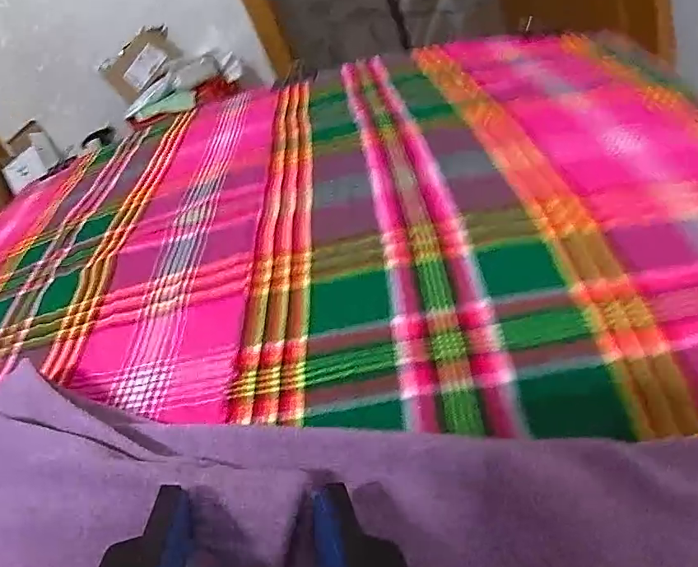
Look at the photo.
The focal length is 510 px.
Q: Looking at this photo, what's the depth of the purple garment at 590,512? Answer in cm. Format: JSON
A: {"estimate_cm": 10.9}
